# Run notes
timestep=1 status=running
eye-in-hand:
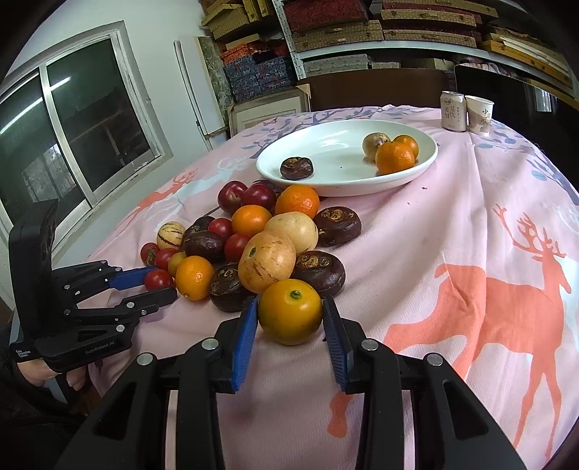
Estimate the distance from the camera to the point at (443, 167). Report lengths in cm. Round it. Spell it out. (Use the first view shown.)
Twenty-four centimetres.

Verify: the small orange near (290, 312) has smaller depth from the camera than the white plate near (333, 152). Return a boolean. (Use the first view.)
True

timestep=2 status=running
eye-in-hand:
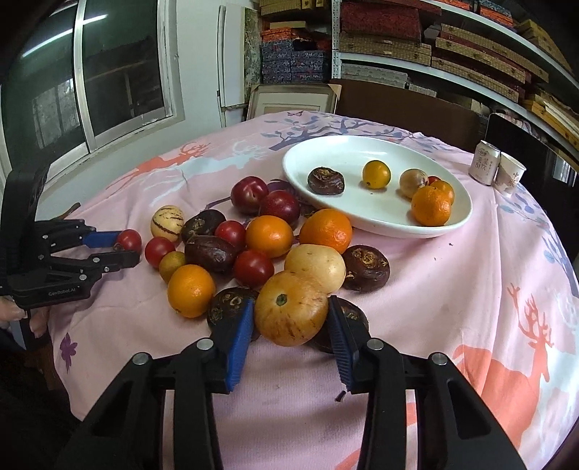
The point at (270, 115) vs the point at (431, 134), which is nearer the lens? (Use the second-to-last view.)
The point at (431, 134).

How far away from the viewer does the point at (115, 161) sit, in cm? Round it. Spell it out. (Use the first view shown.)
One hundred centimetres.

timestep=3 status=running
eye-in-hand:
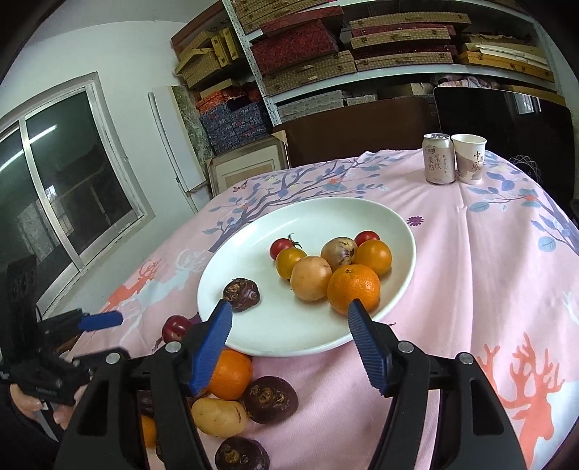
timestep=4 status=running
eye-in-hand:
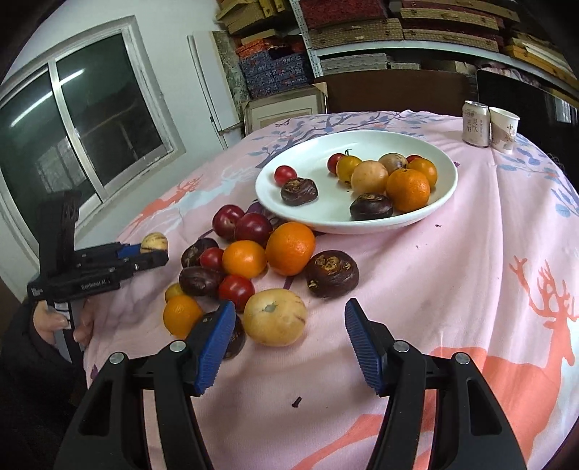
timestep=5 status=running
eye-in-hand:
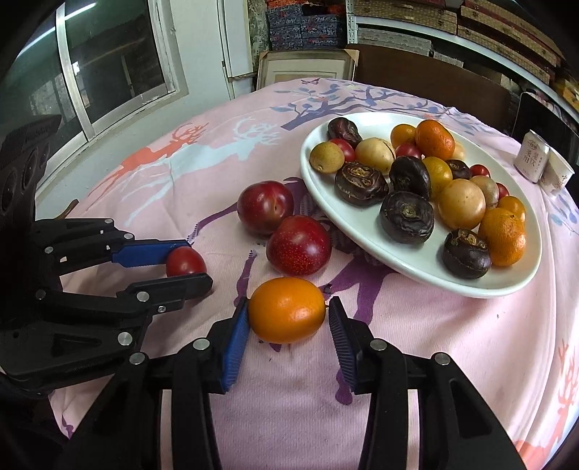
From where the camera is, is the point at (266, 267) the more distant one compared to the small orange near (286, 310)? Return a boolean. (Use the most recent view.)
True

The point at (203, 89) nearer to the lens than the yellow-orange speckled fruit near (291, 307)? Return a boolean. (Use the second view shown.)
False

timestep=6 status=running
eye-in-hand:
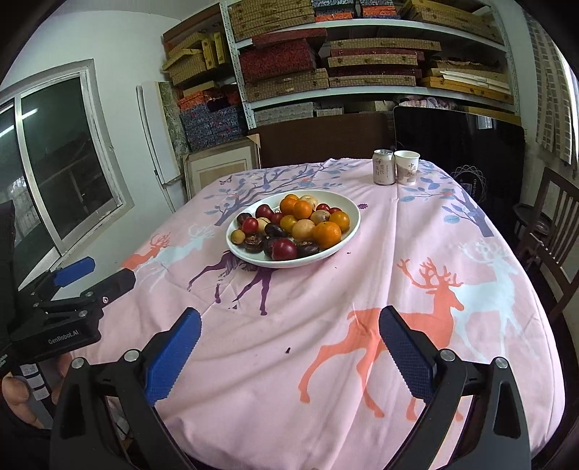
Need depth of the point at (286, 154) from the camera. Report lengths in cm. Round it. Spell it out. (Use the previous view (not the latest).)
Twenty-four centimetres.

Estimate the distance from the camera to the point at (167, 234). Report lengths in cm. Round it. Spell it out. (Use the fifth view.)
Eighteen centimetres.

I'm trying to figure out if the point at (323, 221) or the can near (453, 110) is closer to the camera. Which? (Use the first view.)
The point at (323, 221).

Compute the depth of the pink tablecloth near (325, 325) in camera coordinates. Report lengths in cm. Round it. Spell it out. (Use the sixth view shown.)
Twenty-four centimetres.

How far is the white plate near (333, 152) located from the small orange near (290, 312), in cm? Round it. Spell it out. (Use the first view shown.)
Thirty centimetres.

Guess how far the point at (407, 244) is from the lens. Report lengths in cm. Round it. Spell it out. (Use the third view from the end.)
Eighteen centimetres.

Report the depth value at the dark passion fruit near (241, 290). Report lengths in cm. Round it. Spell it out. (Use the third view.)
Twenty-four centimetres.

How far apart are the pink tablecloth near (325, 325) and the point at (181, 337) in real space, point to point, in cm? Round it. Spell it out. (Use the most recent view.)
Nineteen centimetres.

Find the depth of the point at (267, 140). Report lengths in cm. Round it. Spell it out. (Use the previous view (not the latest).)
Twenty-seven centimetres.

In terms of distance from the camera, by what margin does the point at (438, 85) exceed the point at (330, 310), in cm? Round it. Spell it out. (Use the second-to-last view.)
Fifty-seven centimetres.

